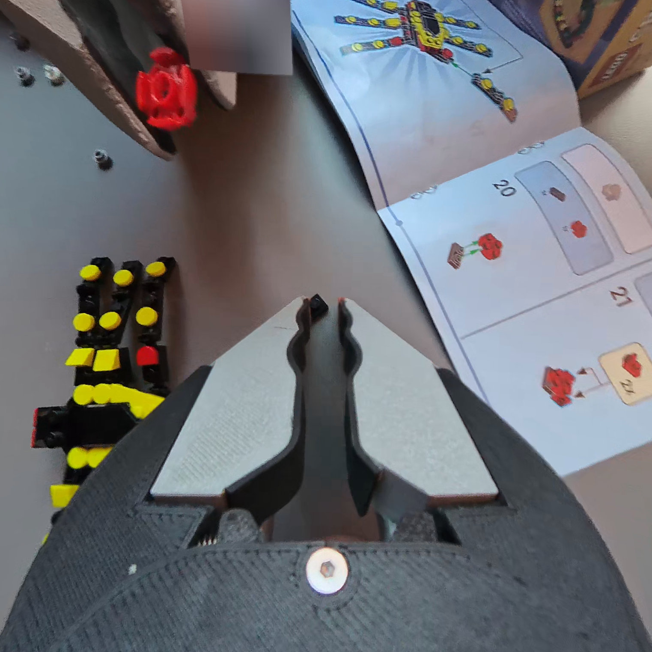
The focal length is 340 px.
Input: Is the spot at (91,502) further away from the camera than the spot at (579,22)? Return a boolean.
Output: False
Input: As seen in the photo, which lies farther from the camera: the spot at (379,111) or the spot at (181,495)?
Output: spot at (379,111)
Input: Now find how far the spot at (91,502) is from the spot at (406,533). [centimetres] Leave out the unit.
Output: 5.6
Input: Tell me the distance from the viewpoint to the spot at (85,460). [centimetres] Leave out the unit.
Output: 13.2
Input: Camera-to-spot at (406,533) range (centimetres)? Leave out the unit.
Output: 5.7
